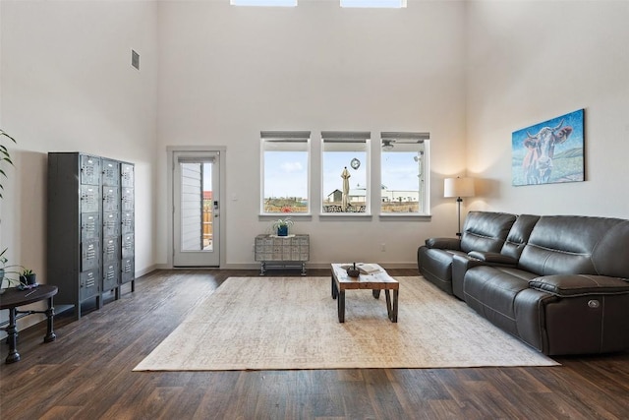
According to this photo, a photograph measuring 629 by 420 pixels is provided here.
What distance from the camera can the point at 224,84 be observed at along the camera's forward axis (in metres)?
5.68

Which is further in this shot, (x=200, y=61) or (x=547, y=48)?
(x=200, y=61)

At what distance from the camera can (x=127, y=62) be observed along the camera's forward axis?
473cm

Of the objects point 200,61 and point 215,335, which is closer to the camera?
point 215,335

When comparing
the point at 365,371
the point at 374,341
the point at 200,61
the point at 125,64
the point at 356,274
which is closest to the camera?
the point at 365,371

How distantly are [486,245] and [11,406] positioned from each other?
4611 mm

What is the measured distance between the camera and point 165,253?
5711 millimetres

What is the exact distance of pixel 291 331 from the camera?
113 inches

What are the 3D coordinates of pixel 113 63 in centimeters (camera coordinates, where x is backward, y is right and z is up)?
(-439, -279, 203)

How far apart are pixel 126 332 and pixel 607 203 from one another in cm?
470

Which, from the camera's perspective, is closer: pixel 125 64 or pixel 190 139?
pixel 125 64

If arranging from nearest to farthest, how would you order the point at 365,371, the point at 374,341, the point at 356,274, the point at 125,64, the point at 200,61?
the point at 365,371
the point at 374,341
the point at 356,274
the point at 125,64
the point at 200,61

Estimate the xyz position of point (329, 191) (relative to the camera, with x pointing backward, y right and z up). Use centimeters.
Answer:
(-590, 28, 35)

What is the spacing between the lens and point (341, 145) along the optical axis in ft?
19.2

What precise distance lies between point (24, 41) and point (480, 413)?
4671mm

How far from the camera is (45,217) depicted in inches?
126

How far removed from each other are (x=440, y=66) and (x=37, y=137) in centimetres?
599

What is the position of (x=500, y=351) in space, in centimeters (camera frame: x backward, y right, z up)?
(-249, 146, -111)

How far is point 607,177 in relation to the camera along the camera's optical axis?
3057mm

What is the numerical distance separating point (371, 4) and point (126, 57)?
13.9 ft

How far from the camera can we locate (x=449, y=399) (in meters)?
1.89

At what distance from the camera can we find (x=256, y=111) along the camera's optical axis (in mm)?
5703

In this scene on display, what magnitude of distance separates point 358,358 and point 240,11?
5.94m
